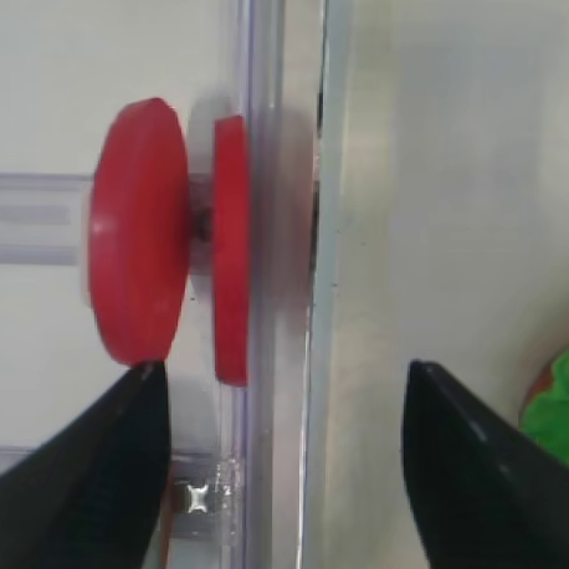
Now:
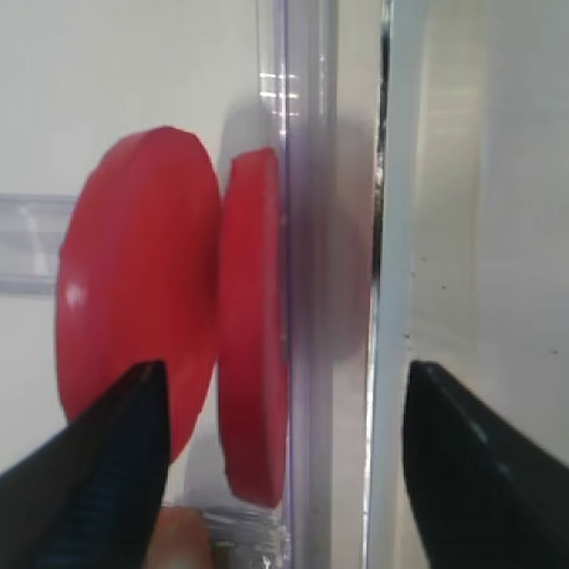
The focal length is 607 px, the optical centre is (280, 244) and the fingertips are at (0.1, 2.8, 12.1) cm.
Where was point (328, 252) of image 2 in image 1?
[275, 217]
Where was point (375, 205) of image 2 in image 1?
[315, 176]
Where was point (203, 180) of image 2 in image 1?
[179, 152]
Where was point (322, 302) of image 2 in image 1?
[268, 259]
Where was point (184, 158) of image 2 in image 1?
[168, 129]
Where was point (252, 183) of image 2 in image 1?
[233, 143]
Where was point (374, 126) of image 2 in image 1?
[311, 114]
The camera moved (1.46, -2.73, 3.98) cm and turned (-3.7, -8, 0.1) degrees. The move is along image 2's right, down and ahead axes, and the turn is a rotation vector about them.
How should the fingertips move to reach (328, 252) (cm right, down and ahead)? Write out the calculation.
Match in image 1: (275, 217)
Lens distortion: small
Corrected for the turn = (275, 217) rotated by (3.7, 8, -0.1) degrees = (360, 177)
Parallax in y = 177 - 252 = -75 px
Pixels from centre = 177 - 244 = -67 px
Depth = (focal length * move down - pixels from centre * move ahead) / parallax = (607 * (-2.73) - (-67) * 3.98) / (-75) = (-1657.11 - (-266.66)) / (-75) = -1390.45 / (-75) = 18.5 cm
Right of the camera = (x - centre x) * depth / focal length = (328 - 280) * 18.5 / 607 = 1.5 cm
Down from the camera = (y - centre y) * depth / focal length = (252 - 244) * 18.5 / 607 = 0.2 cm
Offset = (right, down, depth) - fingertips = (1.5, 0.2, 18.5) - (0.1, 2.8, 12.1) = (1.4, -2.6, 6.4) cm
Would closing now pinch that exact spot? no
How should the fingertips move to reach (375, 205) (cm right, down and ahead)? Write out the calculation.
Match in image 1: (315, 176)
Lens distortion: small
Corrected for the turn = (315, 176) rotated by (3.7, 8, -0.1) degrees = (402, 134)
Parallax in y = 134 - 205 = -71 px
Pixels from centre = 134 - 244 = -110 px
Depth = (focal length * move down - pixels from centre * move ahead) / parallax = (607 * (-2.73) - (-110) * 3.98) / (-71) = (-1657.11 - (-437.8)) / (-71) = -1219.31 / (-71) = 17.2 cm
Right of the camera = (x - centre x) * depth / focal length = (375 - 280) * 17.2 / 607 = 2.7 cm
Down from the camera = (y - centre y) * depth / focal length = (205 - 244) * 17.2 / 607 = -1.1 cm
Offset = (right, down, depth) - fingertips = (2.7, -1.1, 17.2) - (0.1, 2.8, 12.1) = (2.6, -3.9, 5.1) cm
Would closing now pinch that exact spot? no
